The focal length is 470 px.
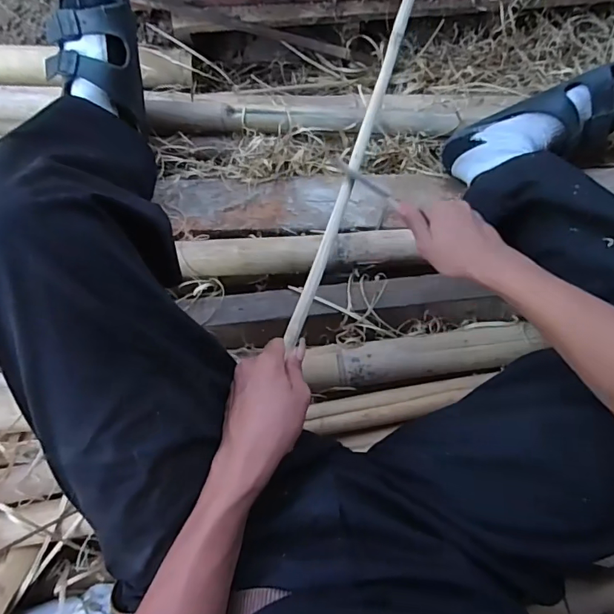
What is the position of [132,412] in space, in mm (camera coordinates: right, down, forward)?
(-126, 76, 343)

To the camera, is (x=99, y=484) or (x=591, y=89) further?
(x=591, y=89)

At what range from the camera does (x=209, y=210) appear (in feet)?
2.242

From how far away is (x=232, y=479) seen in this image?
0.364 meters

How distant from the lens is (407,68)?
3.104 feet

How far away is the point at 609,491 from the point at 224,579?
0.322m

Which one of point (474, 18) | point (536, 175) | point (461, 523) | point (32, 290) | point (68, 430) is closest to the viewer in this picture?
point (32, 290)

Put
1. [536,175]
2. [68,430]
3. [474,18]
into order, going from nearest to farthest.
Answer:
[68,430], [536,175], [474,18]

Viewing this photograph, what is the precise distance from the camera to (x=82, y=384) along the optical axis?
1.078 ft

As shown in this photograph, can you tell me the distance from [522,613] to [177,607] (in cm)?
29.5

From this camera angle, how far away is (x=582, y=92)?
24.19 inches

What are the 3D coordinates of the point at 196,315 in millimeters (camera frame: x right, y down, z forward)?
(-140, 11, 600)

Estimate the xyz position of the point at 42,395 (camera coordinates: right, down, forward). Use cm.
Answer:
(-18.4, 6.2, 33.3)

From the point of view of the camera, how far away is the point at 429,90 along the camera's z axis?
923 millimetres

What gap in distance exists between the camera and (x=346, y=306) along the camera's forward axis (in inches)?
23.17

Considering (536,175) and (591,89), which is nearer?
(536,175)

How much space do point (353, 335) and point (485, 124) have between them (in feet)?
1.180

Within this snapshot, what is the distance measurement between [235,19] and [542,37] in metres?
0.596

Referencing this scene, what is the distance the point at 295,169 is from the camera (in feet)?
2.362

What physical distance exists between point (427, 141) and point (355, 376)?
38.7 centimetres

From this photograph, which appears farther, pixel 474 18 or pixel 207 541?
pixel 474 18

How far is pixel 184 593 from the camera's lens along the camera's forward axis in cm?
33.7

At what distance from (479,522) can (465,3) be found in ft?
2.951
